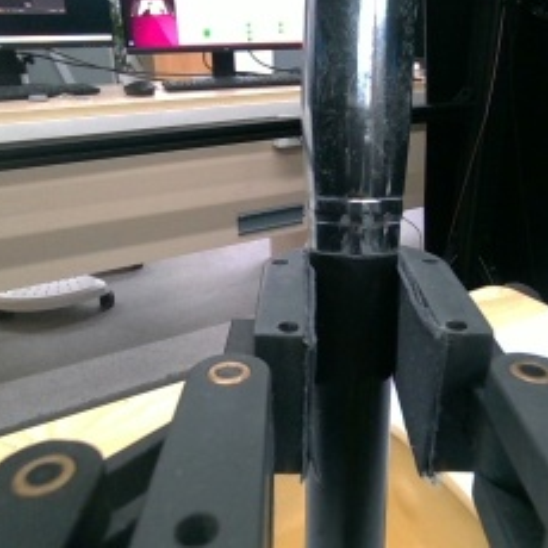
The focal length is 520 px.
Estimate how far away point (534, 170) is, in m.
1.364
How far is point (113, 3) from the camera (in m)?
1.487
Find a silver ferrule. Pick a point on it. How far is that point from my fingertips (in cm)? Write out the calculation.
Where the fingertips would meet: pixel (342, 295), depth ≈ 11.4 cm
Silver ferrule: pixel (358, 5), depth ≈ 8.6 cm
Forward = object depth − fingertip depth = 8.6 − 11.4 = -2.8 cm
Right of the fingertips ≈ 0.0 cm
Down from the fingertips ≈ -5.0 cm
Total distance = √(forward² + right² + down²) = √((-2.8)² + 0.0² + (-5.0)²) = 5.7 cm
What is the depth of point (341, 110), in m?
0.091
